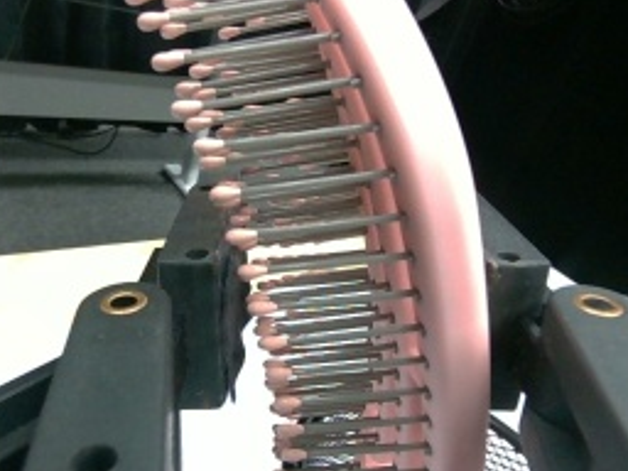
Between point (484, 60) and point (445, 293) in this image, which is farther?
point (484, 60)

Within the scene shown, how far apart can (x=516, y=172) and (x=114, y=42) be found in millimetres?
1309

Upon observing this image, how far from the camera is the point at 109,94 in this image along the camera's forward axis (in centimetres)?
162.8

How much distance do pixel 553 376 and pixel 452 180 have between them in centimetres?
3.1

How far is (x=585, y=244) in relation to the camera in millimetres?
1170

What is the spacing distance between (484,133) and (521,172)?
0.142m

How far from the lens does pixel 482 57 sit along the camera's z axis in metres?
1.328

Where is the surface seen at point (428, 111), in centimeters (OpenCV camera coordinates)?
(1.5, -1.7, 7.3)

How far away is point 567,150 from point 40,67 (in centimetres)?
139.2

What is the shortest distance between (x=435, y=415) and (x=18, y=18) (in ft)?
5.930

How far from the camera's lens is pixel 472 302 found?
76mm

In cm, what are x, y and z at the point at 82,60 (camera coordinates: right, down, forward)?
(-75.3, -56.9, 169.5)

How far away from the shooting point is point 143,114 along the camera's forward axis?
172.6cm

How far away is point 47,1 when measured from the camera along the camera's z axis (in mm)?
1533

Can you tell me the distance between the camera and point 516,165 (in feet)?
4.213

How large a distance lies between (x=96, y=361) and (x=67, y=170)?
1912 millimetres

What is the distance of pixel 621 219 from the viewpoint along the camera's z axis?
3.649 ft

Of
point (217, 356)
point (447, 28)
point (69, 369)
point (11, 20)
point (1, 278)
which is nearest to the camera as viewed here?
point (69, 369)

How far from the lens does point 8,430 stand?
0.067m

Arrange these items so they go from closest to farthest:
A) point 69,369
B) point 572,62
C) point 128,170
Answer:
1. point 69,369
2. point 572,62
3. point 128,170

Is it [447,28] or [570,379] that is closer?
[570,379]

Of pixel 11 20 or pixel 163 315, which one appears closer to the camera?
pixel 163 315

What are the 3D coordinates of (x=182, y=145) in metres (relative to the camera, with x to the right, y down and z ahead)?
(-0.552, -0.375, 2.217)
